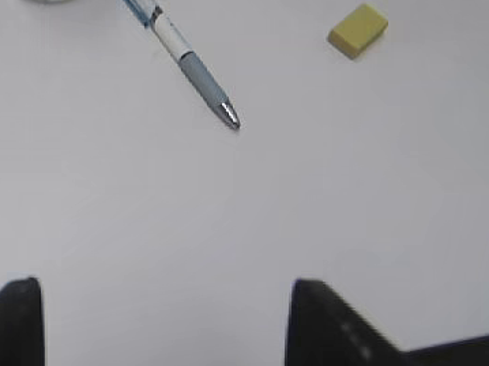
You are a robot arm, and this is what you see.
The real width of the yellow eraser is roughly 2.2 cm.
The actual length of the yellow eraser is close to 3.5 cm.
